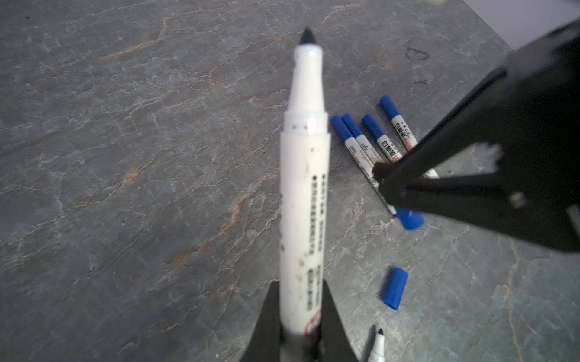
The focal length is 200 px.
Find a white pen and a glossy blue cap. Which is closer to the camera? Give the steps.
White pen: at (304, 137), depth ≈ 5.0 cm
Glossy blue cap: at (349, 122), depth ≈ 26.3 cm
Compare the depths: 5.0 < 26.3
Answer: white pen
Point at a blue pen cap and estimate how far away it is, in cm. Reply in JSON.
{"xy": [397, 283], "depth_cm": 19.7}
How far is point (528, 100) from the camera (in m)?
0.06
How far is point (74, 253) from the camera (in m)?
0.18
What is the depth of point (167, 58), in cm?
27.5
